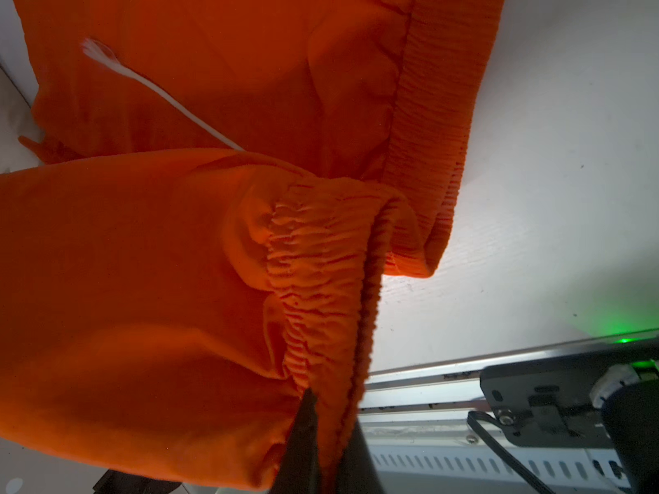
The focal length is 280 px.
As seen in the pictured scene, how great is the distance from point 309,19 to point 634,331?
0.289 metres

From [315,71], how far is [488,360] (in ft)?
0.819

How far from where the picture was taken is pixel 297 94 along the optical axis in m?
0.210

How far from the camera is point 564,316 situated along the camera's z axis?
0.642ft

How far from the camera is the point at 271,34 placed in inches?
7.94

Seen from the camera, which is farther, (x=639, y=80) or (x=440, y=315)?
(x=440, y=315)

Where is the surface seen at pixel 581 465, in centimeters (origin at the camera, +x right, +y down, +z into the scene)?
(20.4, 16.6, 22.9)

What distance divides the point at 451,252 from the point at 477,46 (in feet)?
0.404

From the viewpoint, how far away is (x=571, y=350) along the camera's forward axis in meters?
0.202

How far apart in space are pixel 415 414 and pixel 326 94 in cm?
29.3

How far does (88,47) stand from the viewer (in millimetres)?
281

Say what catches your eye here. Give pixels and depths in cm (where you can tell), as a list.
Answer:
- gathered elastic waistband [318,264]
- white drawstring [172,101]: 26.2 cm

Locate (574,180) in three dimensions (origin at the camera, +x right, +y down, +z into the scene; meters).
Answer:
(0.145, -0.037, 0.165)

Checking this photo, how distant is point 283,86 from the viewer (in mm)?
213

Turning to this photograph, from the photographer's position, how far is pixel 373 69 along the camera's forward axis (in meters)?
0.180

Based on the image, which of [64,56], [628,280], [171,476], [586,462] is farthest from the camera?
[64,56]

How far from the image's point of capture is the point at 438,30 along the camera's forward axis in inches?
5.97

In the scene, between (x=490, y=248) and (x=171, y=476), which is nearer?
(x=171, y=476)
